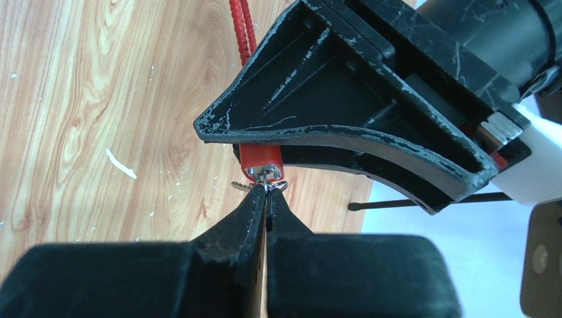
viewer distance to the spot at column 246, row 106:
133 mm
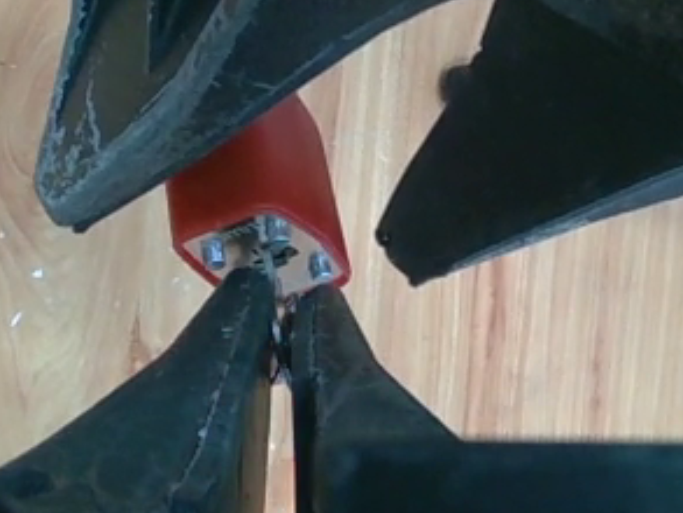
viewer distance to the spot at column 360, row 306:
373 mm
